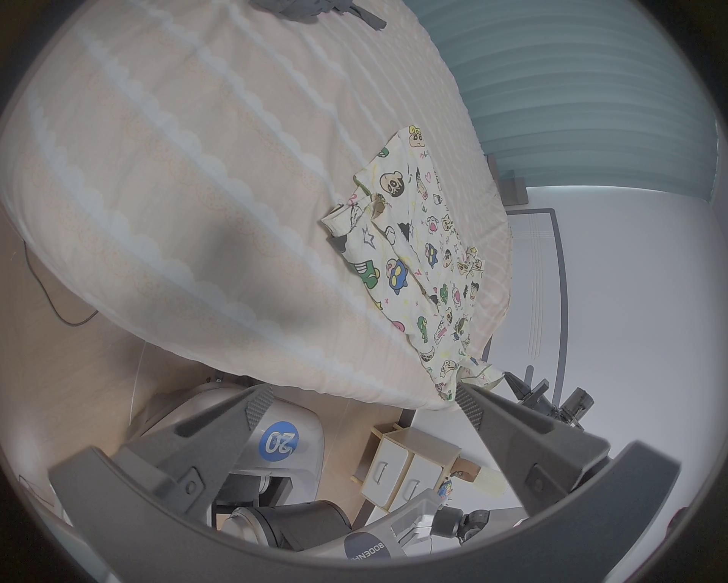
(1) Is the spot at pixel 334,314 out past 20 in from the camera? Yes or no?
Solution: no
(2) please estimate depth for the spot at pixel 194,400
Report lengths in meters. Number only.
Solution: 0.258
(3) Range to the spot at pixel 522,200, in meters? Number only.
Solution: 1.216
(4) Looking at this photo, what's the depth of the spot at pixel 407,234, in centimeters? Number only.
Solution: 28.0
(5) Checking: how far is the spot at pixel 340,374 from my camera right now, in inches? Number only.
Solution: 9.1
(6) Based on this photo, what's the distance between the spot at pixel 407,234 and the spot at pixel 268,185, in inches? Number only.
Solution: 7.8
